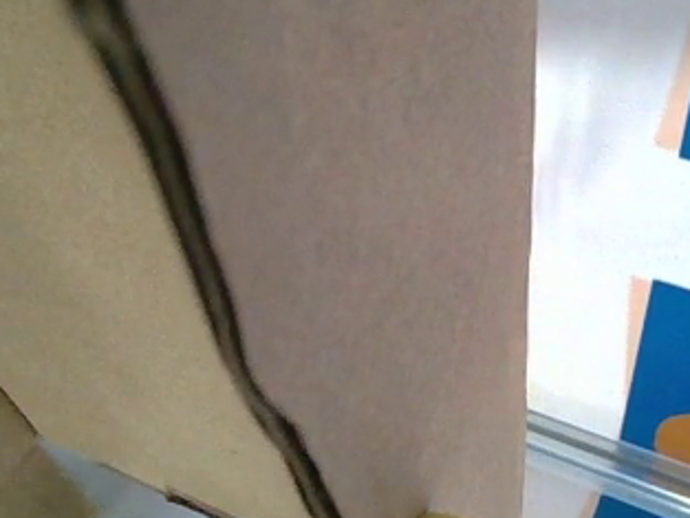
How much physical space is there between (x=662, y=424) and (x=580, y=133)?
336 millimetres

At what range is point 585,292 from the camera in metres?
0.692

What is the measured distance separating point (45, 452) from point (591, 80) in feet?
1.324

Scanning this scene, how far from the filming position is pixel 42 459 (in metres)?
0.269

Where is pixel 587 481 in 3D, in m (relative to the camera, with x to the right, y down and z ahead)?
(0.237, 0.218, 0.841)

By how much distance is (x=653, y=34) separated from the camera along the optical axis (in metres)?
0.494

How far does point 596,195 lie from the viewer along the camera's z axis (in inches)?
23.94

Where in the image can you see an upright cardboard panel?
[345, 40]

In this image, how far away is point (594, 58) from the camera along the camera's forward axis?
524 millimetres

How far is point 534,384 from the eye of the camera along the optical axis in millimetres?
829

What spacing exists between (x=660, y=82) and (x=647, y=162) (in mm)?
66

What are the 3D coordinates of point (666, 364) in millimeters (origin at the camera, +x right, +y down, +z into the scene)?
(268, 88, 711)

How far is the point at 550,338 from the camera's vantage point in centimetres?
76.2

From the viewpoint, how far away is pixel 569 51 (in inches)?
20.89
